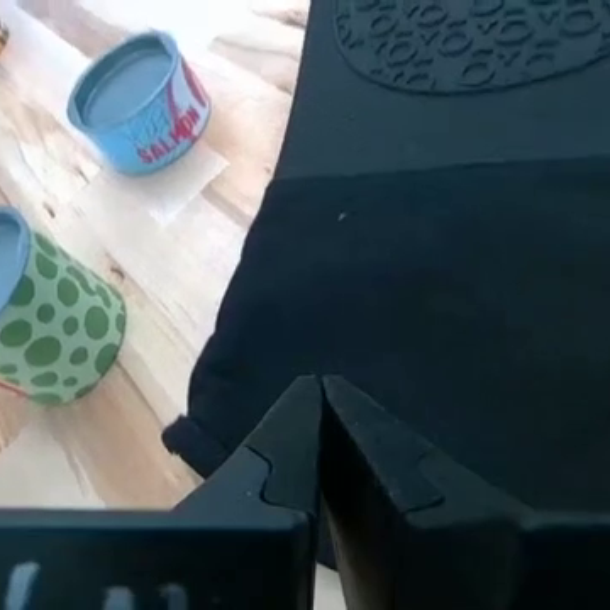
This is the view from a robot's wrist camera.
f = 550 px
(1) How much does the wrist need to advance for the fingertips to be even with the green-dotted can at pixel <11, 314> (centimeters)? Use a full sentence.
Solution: The approach-axis offset between the TCP and the green-dotted can at pixel <11, 314> is 8.1 cm.
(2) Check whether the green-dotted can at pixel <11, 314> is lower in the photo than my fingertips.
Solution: No.
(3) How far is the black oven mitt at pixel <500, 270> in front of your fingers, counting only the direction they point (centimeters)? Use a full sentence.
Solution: The forward distance from the fingertips along the gripper's pointing direction to the black oven mitt at pixel <500, 270> is 6.0 cm.
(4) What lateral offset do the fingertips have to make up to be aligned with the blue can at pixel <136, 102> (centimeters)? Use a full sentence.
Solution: Relative to the jaws, the side-to-side position of the blue can at pixel <136, 102> is 7.7 cm left.
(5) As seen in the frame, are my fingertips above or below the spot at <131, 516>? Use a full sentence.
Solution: The fingertips appear above the spot at <131, 516> in the frame.
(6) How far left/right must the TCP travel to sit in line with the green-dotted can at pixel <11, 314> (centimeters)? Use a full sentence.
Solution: Centering the tool tip on the green-dotted can at pixel <11, 314> calls for a sideways translation of 10.0 cm left.
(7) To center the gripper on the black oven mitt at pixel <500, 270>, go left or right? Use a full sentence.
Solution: Measured against the claw, the black oven mitt at pixel <500, 270> lies right.
